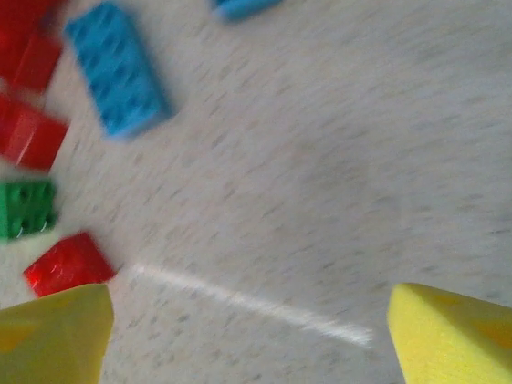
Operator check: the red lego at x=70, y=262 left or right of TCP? Easy: left.
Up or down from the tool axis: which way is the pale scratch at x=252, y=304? Shift down.
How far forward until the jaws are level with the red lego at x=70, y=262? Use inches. Approx. 3.0 in.
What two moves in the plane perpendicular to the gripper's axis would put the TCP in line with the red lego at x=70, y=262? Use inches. Go 3.7 in to the left and 2.1 in down.
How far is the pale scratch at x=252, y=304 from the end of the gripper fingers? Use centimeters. roughly 9.6 cm
